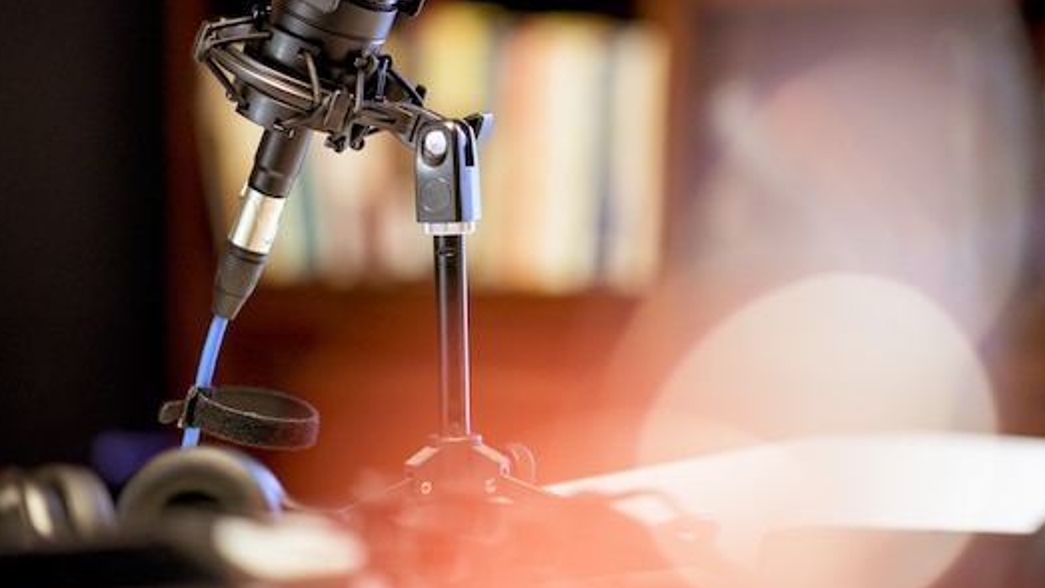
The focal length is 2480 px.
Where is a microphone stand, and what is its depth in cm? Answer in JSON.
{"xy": [454, 465], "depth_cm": 126.1}
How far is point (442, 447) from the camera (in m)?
1.266
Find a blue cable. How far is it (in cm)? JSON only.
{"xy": [206, 371], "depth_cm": 126.7}
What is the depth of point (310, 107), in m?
1.240
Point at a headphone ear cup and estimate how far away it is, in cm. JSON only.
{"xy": [198, 487], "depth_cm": 138.8}
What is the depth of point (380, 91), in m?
1.278
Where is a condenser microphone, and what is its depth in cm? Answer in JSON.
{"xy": [328, 1], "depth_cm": 121.4}
